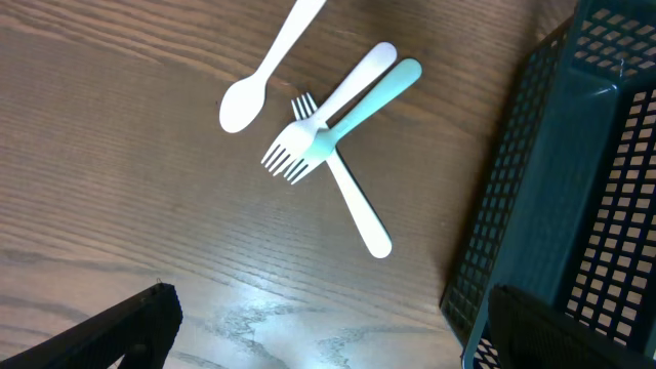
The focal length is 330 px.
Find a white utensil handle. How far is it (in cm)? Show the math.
Position in the image: (370, 226)
Opposite edges: (333, 152), (385, 256)
Apparent size = √((385 − 333)² + (256 − 152)²) = 116 px
Real size ≈ 10.7 cm
Depth = focal length × real size ÷ apparent size = 330 × 10.7 ÷ 116 = 30.4 cm
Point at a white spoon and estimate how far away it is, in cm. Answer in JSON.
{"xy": [242, 103], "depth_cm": 29.5}
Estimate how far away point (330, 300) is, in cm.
30.4
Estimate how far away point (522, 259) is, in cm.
30.9
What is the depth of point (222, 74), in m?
0.297
